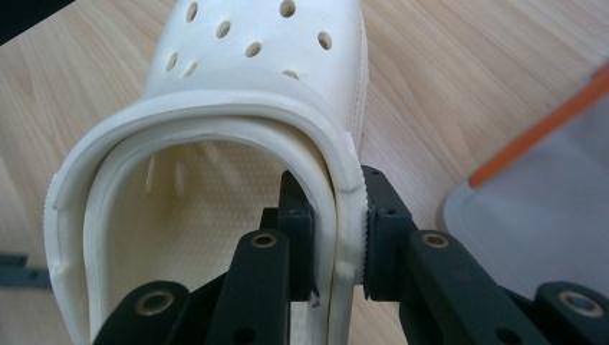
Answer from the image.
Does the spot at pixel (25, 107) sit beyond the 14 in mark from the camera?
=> No.
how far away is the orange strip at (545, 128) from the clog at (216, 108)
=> Approximately 6.1 in.
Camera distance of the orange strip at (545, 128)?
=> Approximately 5.8 in.
